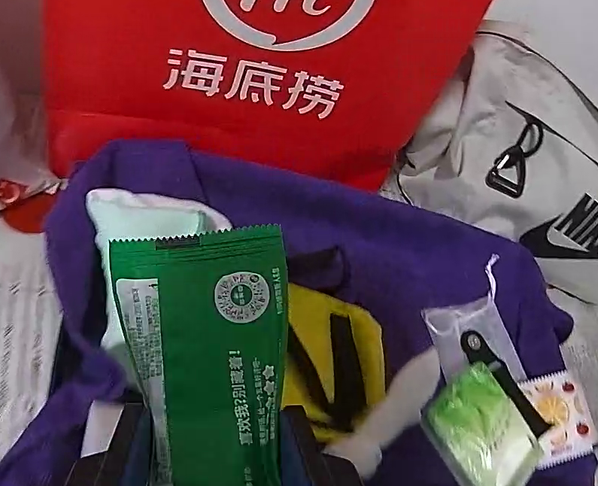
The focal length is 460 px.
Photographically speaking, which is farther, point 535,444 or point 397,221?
point 397,221

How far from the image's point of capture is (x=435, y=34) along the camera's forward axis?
23.0 cm

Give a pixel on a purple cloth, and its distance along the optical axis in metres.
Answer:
[409,245], 0.327 metres

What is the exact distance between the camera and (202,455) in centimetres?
10.9

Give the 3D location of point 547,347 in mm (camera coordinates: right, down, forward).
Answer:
(194, 71, 312)

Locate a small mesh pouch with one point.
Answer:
(462, 323)

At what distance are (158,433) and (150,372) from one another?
0.056 feet

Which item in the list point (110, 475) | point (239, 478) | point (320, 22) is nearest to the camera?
point (110, 475)

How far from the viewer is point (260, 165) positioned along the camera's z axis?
0.924ft

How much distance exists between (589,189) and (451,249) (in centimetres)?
14.4

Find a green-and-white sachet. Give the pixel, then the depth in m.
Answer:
(484, 437), 0.230 m

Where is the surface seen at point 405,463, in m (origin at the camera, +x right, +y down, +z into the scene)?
(0.064, 0.119, 0.232)

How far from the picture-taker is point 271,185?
0.927 ft

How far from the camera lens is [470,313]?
1.036ft

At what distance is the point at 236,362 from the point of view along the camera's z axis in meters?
0.124

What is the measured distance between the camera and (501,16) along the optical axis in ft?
1.240

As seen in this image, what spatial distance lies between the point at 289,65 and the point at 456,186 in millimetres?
173

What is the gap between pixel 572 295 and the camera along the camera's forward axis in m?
0.431

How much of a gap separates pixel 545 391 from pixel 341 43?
0.857ft

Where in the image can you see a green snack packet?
(214, 426)

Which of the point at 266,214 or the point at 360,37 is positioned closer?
the point at 360,37
